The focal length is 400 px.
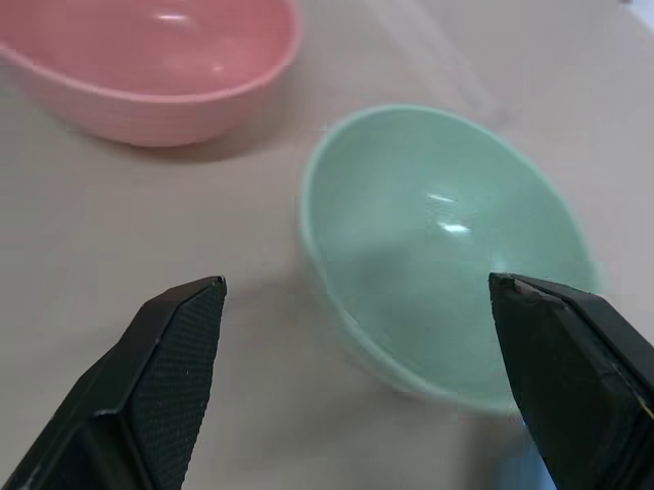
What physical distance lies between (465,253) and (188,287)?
175mm

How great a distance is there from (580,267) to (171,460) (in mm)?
208

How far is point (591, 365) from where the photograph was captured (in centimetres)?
6.3

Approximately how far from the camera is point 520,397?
84 mm

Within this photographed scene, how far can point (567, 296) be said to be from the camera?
0.075 m

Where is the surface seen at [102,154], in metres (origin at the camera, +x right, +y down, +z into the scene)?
(-0.109, -0.045, 0.200)

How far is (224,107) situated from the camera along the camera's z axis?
18.2 centimetres

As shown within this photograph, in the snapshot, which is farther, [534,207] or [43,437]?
[534,207]

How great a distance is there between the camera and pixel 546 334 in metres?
0.074

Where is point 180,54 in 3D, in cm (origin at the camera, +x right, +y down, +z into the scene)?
(-8.6, -11.5, 24.2)

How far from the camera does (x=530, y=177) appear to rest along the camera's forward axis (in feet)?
0.726

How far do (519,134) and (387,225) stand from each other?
0.189m

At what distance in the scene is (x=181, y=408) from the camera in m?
0.070

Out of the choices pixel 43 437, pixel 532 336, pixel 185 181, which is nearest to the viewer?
pixel 43 437

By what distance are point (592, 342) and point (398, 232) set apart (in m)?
0.158

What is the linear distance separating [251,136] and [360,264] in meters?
0.099

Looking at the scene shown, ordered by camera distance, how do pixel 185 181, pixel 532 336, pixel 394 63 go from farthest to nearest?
pixel 394 63 → pixel 185 181 → pixel 532 336

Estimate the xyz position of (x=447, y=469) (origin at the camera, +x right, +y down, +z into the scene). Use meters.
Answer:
(0.057, 0.102, 0.180)

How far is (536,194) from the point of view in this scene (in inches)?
8.69

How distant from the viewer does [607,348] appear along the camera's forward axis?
0.064 metres

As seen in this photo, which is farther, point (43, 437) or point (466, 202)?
point (466, 202)

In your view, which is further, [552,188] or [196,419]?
[552,188]

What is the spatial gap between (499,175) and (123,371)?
0.218 metres
